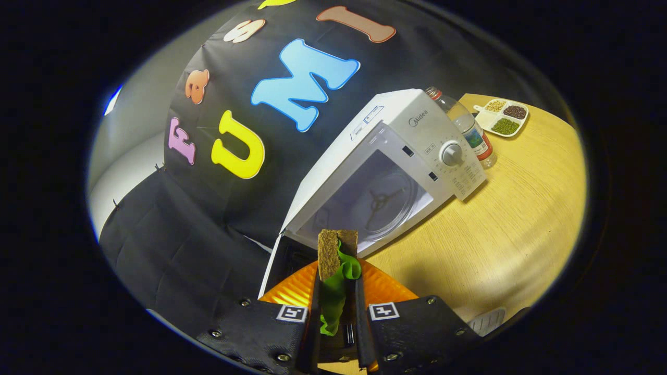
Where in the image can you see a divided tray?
[503,117]

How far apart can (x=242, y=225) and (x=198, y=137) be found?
2.089 ft

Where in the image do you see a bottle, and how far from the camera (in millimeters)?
(471, 130), 208 millimeters

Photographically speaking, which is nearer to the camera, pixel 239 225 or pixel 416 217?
pixel 416 217

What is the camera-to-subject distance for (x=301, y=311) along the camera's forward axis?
0.06m

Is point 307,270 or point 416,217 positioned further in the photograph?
point 416,217

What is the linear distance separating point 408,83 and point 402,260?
0.59 metres

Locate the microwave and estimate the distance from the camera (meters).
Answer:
(396,156), 0.229 meters

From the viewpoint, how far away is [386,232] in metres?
0.35

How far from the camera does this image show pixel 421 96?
16.3cm

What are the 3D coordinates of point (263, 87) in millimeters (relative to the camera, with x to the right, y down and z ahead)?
(-274, -445, 460)

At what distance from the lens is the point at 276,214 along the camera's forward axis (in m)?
0.83

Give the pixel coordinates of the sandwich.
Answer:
[336, 261]

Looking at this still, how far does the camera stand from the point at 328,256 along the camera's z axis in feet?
0.38

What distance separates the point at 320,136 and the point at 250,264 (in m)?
0.88

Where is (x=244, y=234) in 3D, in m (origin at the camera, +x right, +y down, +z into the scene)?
(-0.600, 0.296, 0.941)

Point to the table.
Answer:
(511, 224)

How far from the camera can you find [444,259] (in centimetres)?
23.8

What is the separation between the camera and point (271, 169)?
2.238 feet

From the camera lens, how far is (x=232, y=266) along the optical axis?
742 millimetres

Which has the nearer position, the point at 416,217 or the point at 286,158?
the point at 416,217

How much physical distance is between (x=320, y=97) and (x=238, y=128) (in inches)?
14.66
